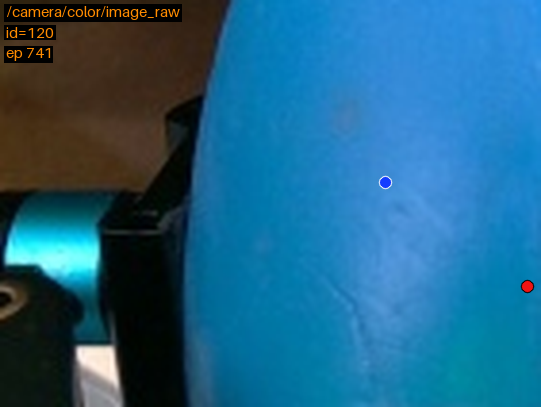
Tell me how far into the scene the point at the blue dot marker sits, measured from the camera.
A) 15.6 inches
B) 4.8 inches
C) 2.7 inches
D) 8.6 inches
C
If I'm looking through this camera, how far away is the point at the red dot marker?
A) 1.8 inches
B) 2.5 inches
B
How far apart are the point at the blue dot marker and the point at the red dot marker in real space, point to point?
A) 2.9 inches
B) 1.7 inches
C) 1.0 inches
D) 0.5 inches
D
